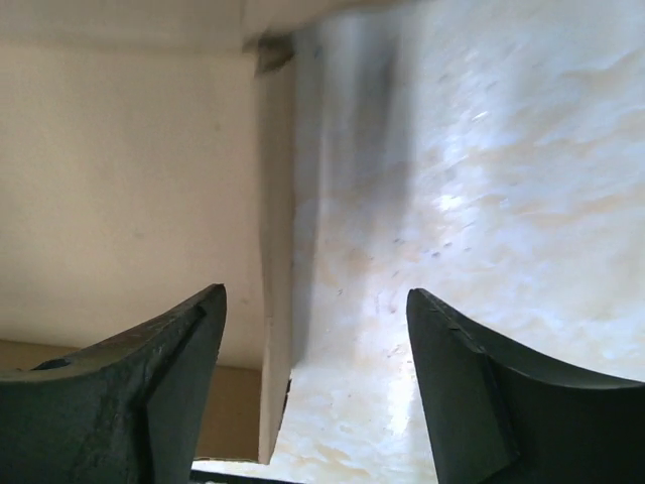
Checking: how far is point (225, 374) from my camera right now?
Answer:
In this image, the depth of point (225, 374) is roughly 0.243 m.
Checking: how far is point (200, 123) from my camera right now?
Answer:
In this image, the depth of point (200, 123) is roughly 0.177 m.
Checking: how far is point (552, 193) from my camera right now?
Answer:
In this image, the depth of point (552, 193) is roughly 0.178 m.
